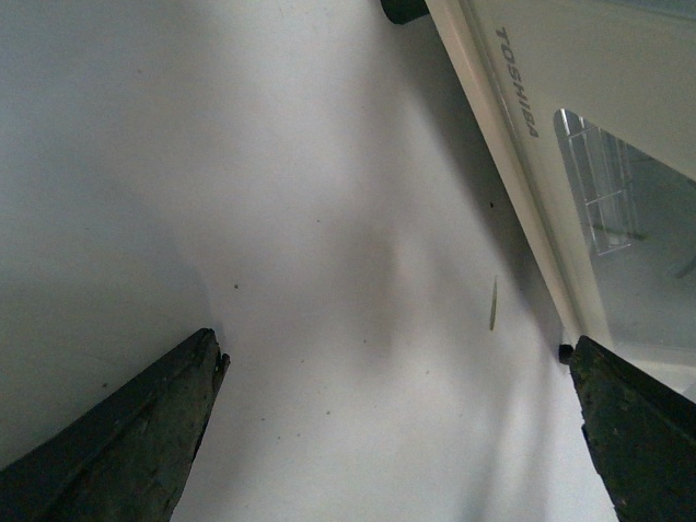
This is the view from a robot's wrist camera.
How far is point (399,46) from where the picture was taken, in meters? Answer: 0.171m
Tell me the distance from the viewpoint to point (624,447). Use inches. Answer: 3.2in
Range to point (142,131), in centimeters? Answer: 9.1cm
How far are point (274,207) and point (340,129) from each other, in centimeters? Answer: 4.0cm
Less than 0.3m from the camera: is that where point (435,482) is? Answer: yes
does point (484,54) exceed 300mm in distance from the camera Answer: no
